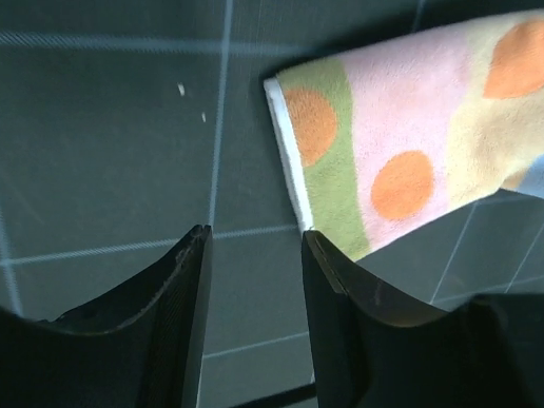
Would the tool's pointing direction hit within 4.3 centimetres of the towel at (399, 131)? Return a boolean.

false

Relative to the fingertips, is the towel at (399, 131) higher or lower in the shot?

higher

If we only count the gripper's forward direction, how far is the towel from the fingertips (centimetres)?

around 8.0 centimetres

